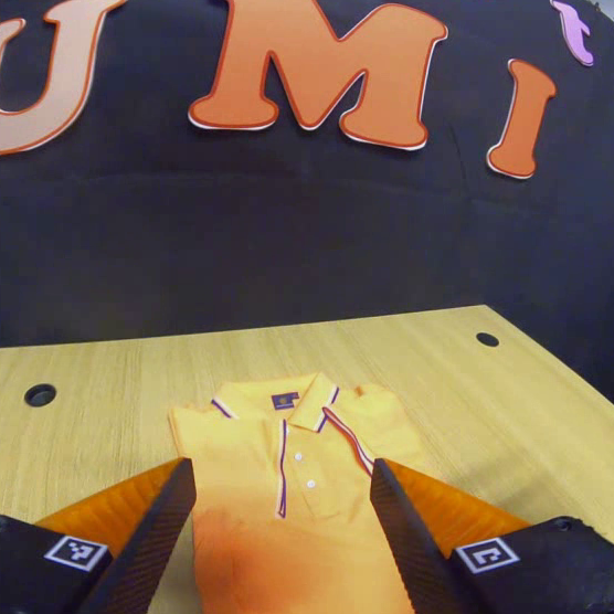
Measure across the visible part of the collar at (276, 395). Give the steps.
Physical span ≈ 16.1 cm
Edges: (220, 386), (330, 404)
Apparent span = sqrt((330 - 220)^2 + (404 - 386)^2) = 111 px
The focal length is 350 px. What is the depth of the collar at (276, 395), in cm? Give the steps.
Distance from the camera = focal length * physical span / apparent span = 350 * 16.1 / 111 = 50.8 cm
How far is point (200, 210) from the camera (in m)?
0.484
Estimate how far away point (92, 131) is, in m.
0.366
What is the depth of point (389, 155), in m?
0.483
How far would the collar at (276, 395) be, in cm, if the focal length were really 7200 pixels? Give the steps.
Distance from the camera = focal length * physical span / apparent span = 7200 * 16.1 / 111 = 1044.3 cm
